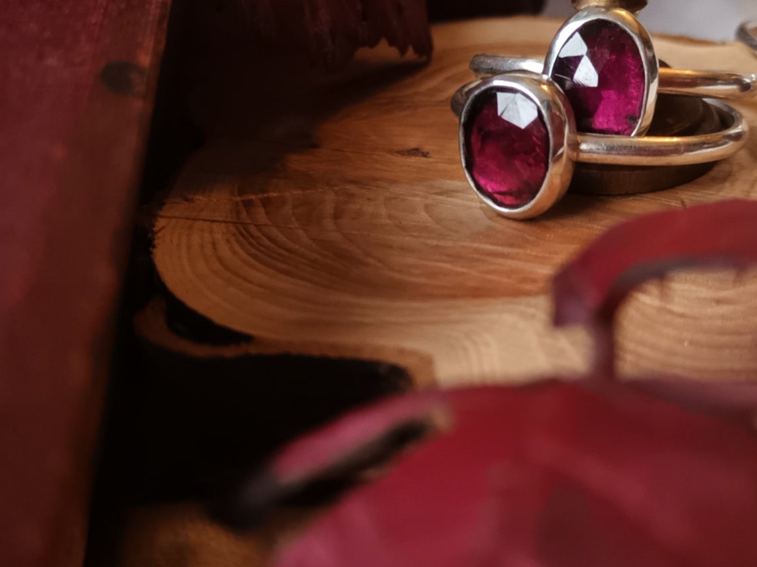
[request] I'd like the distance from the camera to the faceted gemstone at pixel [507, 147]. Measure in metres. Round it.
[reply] About 0.13 metres.
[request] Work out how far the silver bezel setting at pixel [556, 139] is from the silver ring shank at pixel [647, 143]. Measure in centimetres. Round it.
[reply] Around 1 centimetre.
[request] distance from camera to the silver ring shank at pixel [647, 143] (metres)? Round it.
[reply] 0.13 metres, roughly.
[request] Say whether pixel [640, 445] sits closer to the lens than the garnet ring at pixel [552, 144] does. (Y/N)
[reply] Y
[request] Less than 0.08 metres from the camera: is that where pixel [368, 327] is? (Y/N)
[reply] N
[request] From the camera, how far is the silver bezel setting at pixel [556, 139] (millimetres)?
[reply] That's 128 millimetres.
